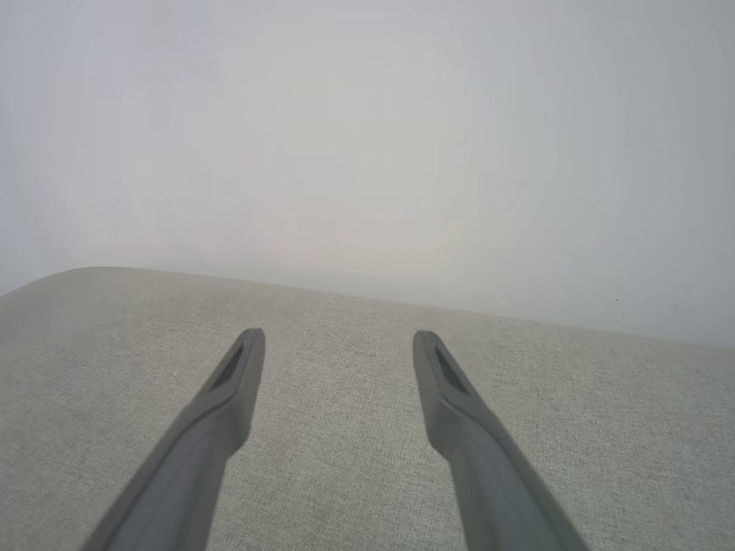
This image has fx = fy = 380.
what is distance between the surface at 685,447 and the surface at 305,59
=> 49 centimeters
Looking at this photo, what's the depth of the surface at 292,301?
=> 40 centimeters
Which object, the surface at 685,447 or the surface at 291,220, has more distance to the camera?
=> the surface at 291,220
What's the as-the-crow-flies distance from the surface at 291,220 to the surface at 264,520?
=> 42 centimeters
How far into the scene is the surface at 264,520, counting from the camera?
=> 20 centimeters
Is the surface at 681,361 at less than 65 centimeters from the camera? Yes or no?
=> yes
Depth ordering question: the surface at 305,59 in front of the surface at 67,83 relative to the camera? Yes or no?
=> yes
